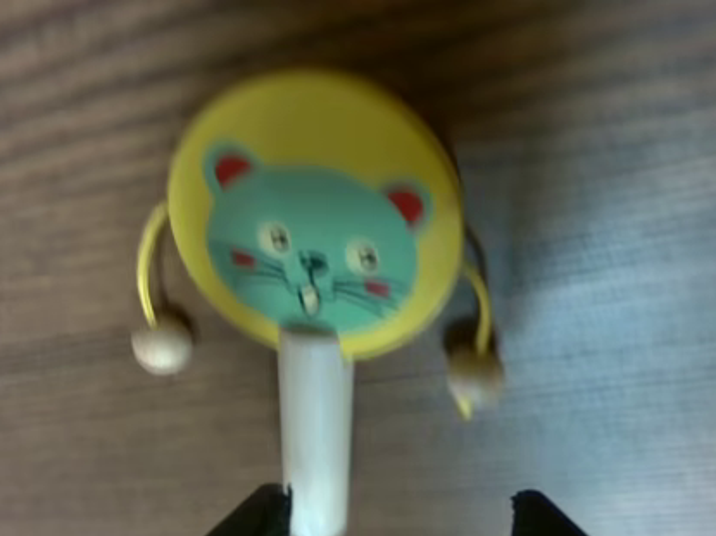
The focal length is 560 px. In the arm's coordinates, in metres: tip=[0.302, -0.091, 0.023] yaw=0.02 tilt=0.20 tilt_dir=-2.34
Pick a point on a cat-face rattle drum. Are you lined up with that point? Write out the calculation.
Cat-face rattle drum: pixel (311, 212)
Where the gripper would land: (425, 380)
Gap right in the picture ≈ -0.019 m
Gap up in the picture ≈ 0.043 m
Picture right, in the arm's axes = (cos(yaw), sin(yaw)) = (cos(0.02), sin(0.02)) = (1.000, 0.020)
Picture up, in the arm's axes = (-sin(yaw), cos(yaw)) = (-0.020, 1.000)
Move = gap right · picture right + gap up · picture up = -0.019 · (1.000, 0.020) + 0.043 · (-0.020, 1.000) = (-0.020, 0.043) m
New position = tip + move = (0.302, -0.091) + (-0.020, 0.043) = (0.282, -0.048) m
Distance to move = √((-0.020)² + 0.043²) = 0.047 m
Lined up (within 0.02 m)? 0.047 ≥ 0.02, so no
